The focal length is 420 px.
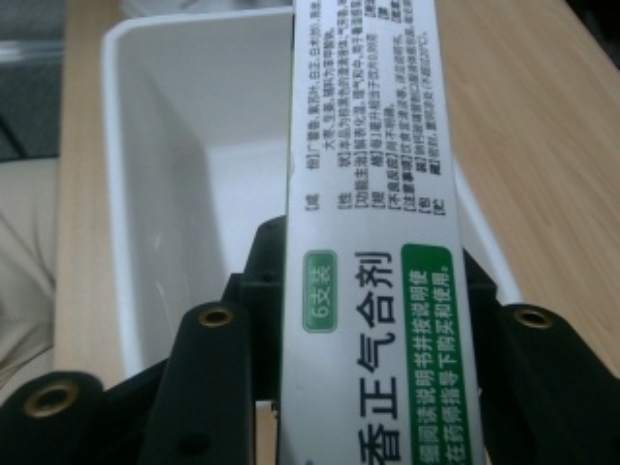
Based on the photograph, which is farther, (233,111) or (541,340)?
(233,111)

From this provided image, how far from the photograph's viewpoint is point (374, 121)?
81mm

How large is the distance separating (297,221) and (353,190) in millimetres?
12

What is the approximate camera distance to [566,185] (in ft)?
1.315

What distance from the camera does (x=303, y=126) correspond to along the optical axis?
0.263ft

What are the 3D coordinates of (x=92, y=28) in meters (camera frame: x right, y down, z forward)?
(-0.226, -0.213, 0.433)

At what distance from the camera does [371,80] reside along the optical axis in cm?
8.4

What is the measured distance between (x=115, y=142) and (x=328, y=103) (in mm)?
183

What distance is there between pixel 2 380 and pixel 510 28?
630mm

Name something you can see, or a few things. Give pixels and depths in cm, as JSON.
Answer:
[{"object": "box", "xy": [372, 241], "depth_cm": 7.3}]

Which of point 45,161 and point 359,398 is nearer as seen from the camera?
point 359,398

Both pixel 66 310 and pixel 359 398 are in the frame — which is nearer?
pixel 359 398

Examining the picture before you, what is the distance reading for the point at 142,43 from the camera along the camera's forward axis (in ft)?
0.900

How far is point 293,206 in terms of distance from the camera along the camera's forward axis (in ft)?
0.248

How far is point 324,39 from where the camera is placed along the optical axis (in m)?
0.086

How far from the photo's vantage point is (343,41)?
8.6 cm

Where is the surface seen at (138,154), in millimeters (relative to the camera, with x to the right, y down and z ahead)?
(-107, -49, 261)

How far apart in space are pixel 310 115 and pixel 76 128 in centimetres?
36.6
